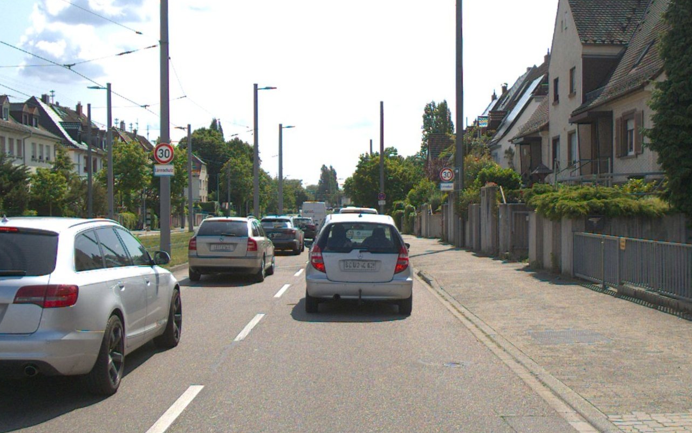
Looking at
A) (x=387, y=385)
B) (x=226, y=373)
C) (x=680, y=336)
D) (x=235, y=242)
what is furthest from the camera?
(x=235, y=242)

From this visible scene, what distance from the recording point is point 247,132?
51.9 metres

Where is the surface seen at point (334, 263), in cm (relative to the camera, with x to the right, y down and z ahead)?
(-19, 69, 1346)

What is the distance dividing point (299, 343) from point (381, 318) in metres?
2.99

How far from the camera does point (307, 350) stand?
1008 centimetres

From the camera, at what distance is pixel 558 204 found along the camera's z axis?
2029 centimetres

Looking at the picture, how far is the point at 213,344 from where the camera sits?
1051 centimetres

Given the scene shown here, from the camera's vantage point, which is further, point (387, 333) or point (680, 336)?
point (387, 333)

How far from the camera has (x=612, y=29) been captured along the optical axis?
36078 millimetres

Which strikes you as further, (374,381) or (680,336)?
(680,336)

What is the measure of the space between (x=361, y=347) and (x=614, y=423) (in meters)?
4.28

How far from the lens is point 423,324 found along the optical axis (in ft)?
41.6

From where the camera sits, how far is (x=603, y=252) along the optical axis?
1755 cm

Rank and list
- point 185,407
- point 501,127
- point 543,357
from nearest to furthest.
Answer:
point 185,407
point 543,357
point 501,127

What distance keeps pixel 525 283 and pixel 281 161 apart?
57113 mm

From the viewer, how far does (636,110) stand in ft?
94.2

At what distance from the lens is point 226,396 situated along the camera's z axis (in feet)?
24.7

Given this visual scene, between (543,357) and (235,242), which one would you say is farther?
(235,242)

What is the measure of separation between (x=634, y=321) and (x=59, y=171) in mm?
73731

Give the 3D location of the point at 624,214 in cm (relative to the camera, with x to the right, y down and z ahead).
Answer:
(639, -5, 1980)

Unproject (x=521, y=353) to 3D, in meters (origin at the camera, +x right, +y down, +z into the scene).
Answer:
(2.04, 1.51, 10.03)

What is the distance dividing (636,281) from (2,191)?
6037 centimetres

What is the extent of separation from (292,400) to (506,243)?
22.4m
